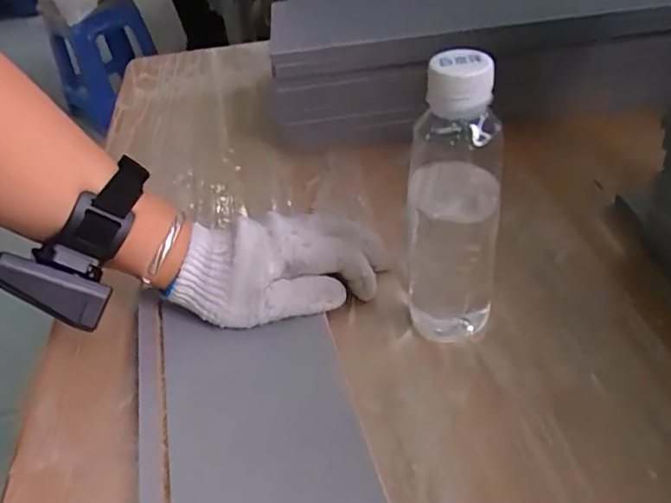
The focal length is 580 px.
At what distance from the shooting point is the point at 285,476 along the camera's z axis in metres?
0.37

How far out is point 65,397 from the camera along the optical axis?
37.6 centimetres

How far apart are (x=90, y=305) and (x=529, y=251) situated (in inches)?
12.53

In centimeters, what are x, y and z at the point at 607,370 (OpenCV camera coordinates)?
(16.6, 7.3, 35.3)

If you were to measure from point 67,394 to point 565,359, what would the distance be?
322 mm

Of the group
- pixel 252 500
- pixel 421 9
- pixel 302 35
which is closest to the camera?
pixel 252 500

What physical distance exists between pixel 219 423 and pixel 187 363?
5.0 centimetres

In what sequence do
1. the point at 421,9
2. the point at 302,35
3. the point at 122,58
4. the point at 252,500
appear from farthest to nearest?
the point at 122,58, the point at 302,35, the point at 421,9, the point at 252,500

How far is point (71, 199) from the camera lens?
349mm

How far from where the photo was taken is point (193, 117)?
0.67 m

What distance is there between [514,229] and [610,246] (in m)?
0.07

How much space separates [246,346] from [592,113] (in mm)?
377

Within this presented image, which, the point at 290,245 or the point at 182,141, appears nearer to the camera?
the point at 290,245

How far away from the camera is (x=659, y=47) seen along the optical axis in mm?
507

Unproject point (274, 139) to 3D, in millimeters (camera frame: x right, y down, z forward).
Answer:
(-62, -114, 590)

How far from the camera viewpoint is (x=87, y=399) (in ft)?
1.24

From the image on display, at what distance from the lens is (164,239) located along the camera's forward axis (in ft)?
1.28

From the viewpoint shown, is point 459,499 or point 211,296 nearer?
point 459,499

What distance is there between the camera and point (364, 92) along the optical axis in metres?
0.52

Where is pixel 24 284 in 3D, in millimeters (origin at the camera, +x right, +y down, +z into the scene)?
(-193, 21, 358)

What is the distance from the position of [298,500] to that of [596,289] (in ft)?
0.84

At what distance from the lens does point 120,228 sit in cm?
36.2

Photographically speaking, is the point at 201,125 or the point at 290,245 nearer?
the point at 290,245
